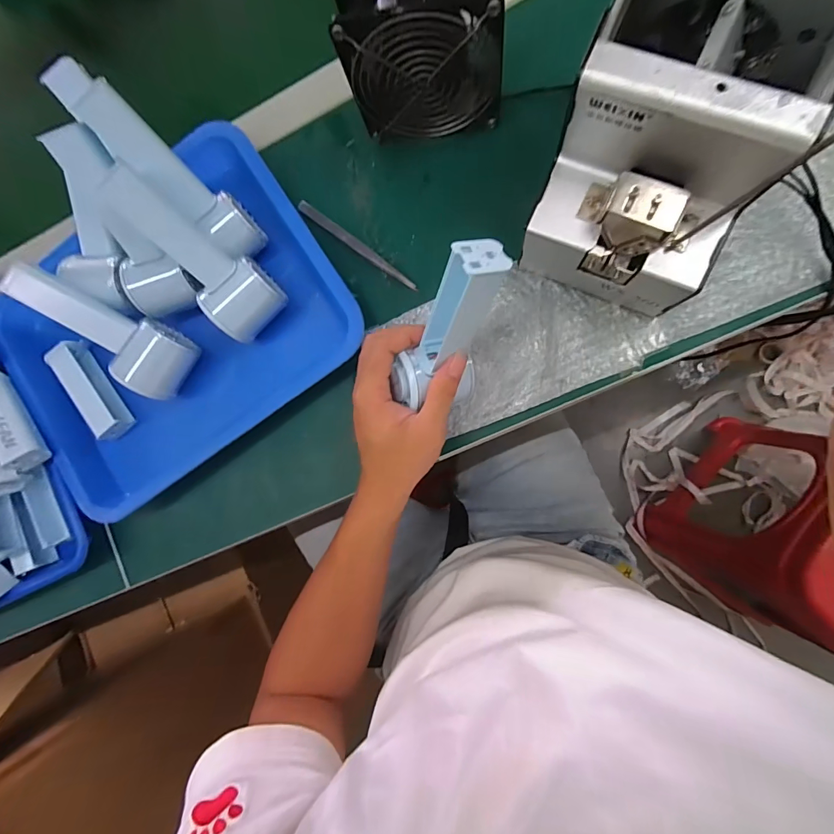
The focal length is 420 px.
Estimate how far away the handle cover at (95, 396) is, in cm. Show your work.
Edge pixels: (59, 342), (120, 436)
Actual size ≈ 11.0 cm
Size in the image = √((120 - 59)² + (436 - 342)²) = 112 px
Depth = focal length · actual size / size in the image = 420 · 11.0 / 112 = 41.2 cm
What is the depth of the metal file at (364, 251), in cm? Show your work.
Edge pixels: (298, 203), (417, 289)
Actual size ≈ 13.8 cm
Size in the image = √((417 - 298)² + (289 - 203)²) = 147 px
Depth = focal length · actual size / size in the image = 420 · 13.8 / 147 = 39.4 cm
